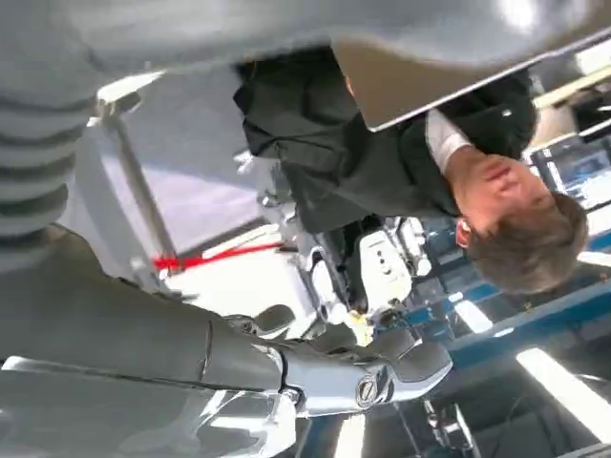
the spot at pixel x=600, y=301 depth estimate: 142.2 in
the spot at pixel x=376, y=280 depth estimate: 78.3 in
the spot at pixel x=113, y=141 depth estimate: 78.1 in
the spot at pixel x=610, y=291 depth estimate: 140.8 in
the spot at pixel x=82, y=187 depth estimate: 52.3 in
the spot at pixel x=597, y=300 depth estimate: 142.1 in
